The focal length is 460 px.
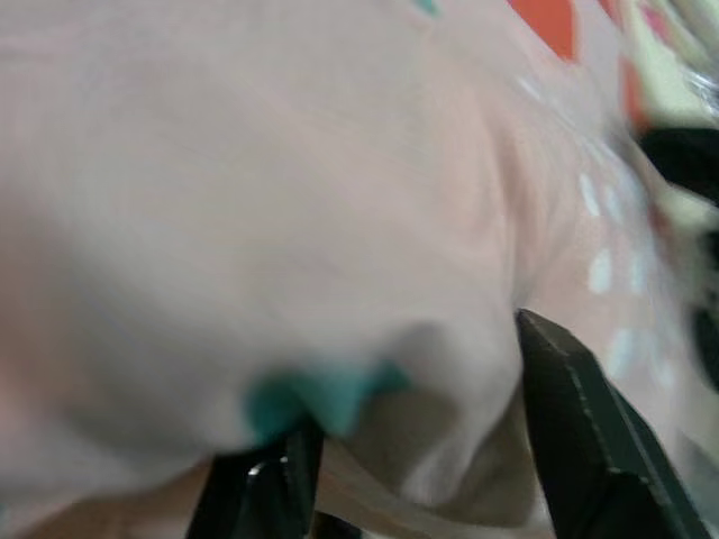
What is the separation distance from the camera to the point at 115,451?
6.7 centimetres

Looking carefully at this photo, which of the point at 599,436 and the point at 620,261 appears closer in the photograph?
the point at 599,436

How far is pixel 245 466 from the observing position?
6.5 cm

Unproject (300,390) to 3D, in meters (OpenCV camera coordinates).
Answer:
(-0.010, 0.018, 0.068)

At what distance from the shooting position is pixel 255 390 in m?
0.07

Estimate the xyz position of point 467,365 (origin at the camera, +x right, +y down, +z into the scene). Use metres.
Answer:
(0.017, 0.016, 0.075)

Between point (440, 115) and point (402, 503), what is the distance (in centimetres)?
7.9

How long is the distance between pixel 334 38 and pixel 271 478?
77 millimetres

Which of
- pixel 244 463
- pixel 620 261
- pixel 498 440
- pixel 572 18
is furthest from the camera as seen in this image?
pixel 572 18

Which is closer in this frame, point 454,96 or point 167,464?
point 167,464

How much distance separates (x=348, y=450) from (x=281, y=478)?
0.02 m

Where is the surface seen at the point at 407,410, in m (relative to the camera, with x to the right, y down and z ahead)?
(0.007, 0.023, 0.075)

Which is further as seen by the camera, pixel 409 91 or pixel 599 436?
pixel 409 91

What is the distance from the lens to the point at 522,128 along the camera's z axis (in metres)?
0.11

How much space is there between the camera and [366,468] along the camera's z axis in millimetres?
82

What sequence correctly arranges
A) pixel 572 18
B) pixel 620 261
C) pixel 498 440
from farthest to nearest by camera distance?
1. pixel 572 18
2. pixel 620 261
3. pixel 498 440

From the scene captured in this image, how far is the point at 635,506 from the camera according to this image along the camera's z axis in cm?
6.5

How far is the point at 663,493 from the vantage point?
2.46 inches

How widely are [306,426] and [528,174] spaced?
0.07 meters

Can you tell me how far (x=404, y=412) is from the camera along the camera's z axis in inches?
2.97

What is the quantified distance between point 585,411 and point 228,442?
5.6 centimetres

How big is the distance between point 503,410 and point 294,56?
0.243 feet

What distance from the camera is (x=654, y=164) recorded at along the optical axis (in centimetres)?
20.8
